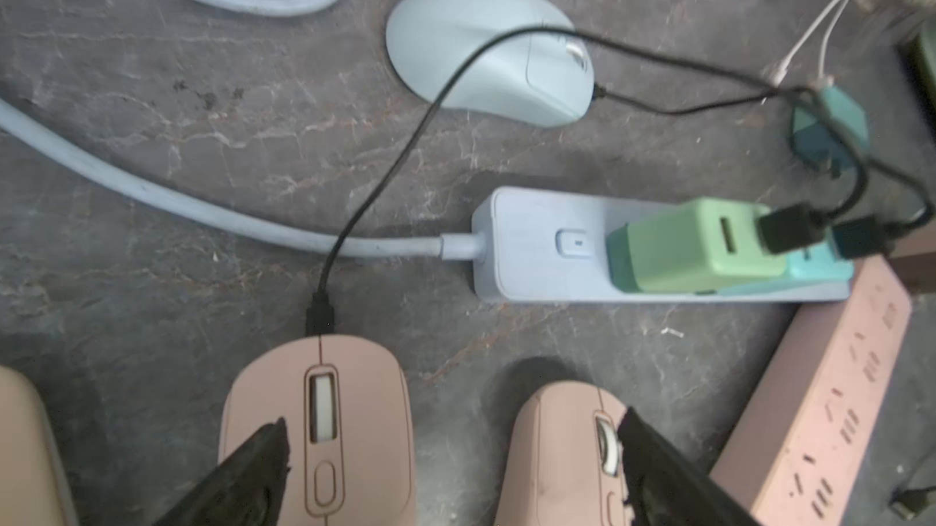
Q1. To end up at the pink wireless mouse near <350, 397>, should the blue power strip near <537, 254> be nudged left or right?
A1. Left.

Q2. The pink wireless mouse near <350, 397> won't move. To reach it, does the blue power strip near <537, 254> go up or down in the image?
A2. Down.

